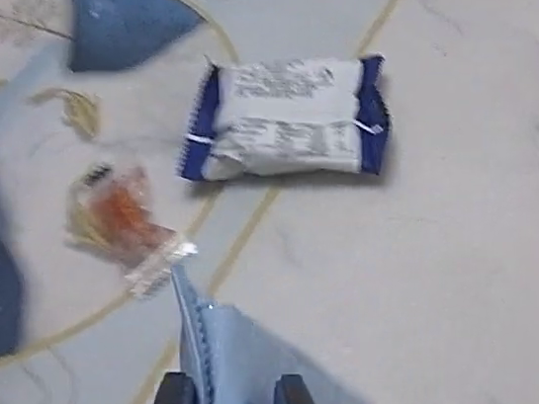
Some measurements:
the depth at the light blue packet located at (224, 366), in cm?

Approx. 14.6 centimetres.

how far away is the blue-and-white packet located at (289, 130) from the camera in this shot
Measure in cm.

Approx. 28.7 centimetres.

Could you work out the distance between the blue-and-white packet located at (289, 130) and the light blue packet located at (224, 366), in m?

Approx. 0.156 metres.

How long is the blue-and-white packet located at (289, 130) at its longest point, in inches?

Approx. 3.2 inches.

